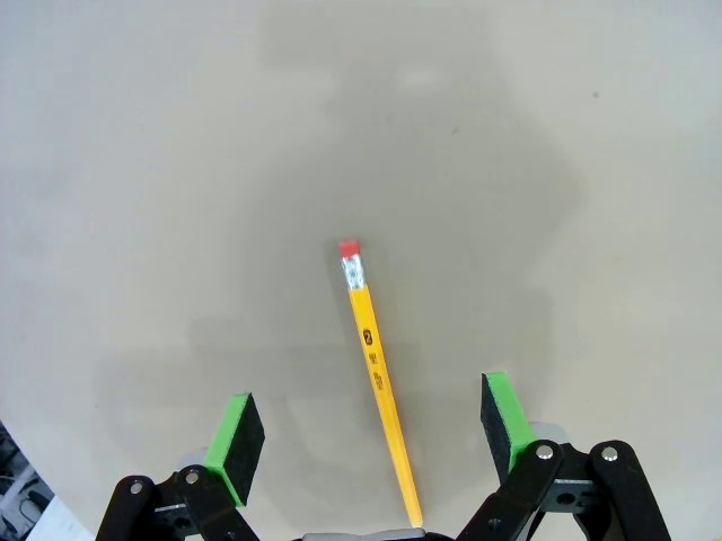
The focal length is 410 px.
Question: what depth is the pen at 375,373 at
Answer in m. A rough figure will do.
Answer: About 0.16 meters.

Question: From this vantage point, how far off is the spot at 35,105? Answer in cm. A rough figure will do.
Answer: About 13 centimeters.

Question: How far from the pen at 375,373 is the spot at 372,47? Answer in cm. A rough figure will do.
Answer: About 12 centimeters.

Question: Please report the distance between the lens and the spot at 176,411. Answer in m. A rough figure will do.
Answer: About 0.19 meters.

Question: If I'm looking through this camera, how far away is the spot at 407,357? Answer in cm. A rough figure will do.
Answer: About 17 centimeters.

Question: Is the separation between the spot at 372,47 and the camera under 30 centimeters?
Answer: Yep.

